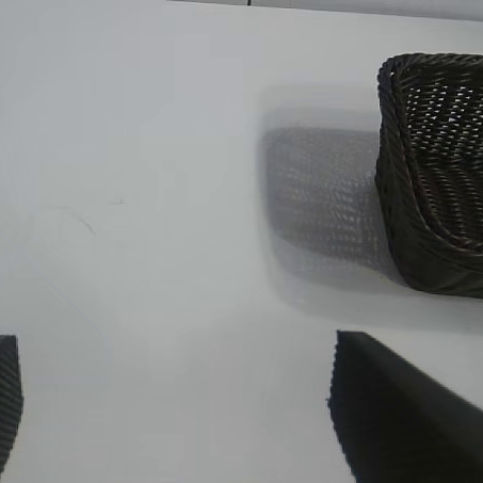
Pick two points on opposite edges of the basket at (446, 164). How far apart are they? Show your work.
Physical size: about 18.7 cm
Edge pixels: (445, 54), (445, 293)
Size in the image = 293 - 54 = 239 px
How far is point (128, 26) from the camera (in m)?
0.618
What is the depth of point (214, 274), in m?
0.422
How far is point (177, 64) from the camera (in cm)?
58.0
